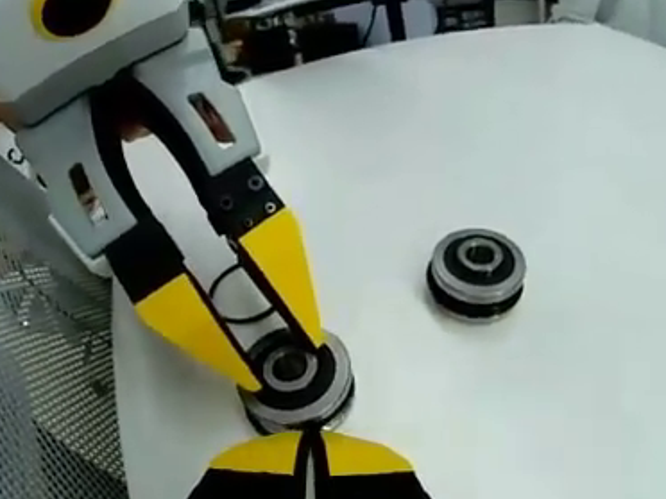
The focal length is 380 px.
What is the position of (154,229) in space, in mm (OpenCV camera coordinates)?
(-57, -6, 112)

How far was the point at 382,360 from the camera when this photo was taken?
147 millimetres

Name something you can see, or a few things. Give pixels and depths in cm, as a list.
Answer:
- small metal wheel (301,376): 12.4 cm

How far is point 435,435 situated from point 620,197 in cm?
19.7

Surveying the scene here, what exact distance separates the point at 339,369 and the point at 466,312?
2.27 inches

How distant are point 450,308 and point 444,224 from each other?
65mm

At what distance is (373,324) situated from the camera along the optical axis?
0.16 m

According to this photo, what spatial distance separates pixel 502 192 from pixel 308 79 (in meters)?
0.34

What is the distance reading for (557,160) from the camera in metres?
0.23

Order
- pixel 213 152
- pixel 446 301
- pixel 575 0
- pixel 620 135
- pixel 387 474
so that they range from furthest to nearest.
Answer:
pixel 575 0
pixel 620 135
pixel 446 301
pixel 213 152
pixel 387 474

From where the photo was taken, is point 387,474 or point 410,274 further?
point 410,274

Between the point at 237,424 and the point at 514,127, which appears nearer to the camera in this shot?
the point at 237,424

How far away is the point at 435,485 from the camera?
0.345 ft

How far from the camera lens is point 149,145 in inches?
15.58

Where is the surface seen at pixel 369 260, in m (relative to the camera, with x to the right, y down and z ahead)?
(0.018, 0.005, 0.190)

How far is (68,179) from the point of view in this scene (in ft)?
0.35

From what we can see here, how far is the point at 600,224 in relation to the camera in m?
0.18

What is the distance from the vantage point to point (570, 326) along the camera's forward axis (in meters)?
0.14
